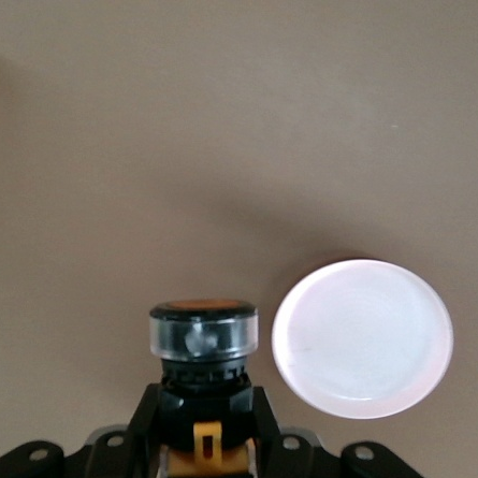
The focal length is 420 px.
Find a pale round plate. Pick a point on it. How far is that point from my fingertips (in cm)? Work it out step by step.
Where the fingertips would meet: at (210, 410), depth ≈ 16.4 cm
Pale round plate: at (362, 335), depth ≈ 45.8 cm
Forward = object depth - fingertip depth = 45.8 - 16.4 = 29.4 cm
Right of the fingertips ≈ 14.8 cm
Down from the fingertips ≈ 2.4 cm
Distance = sqrt(forward^2 + right^2 + down^2) = sqrt(29.4^2 + 14.8^2 + 2.4^2) = 33.0 cm
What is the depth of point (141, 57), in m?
0.43
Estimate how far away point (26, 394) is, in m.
0.56
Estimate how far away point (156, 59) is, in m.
0.43
